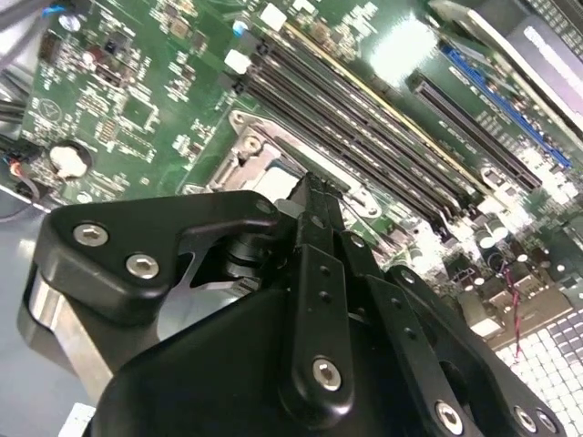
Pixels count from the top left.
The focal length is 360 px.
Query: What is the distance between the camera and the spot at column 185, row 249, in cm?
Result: 8.8 centimetres
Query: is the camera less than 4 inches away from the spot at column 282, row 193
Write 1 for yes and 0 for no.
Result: 0
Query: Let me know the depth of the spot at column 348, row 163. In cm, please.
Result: 19.6 centimetres
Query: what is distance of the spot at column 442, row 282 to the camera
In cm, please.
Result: 24.6 centimetres
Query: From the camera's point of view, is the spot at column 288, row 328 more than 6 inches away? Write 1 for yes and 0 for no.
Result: 0
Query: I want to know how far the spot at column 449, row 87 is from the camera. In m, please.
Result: 0.172 metres
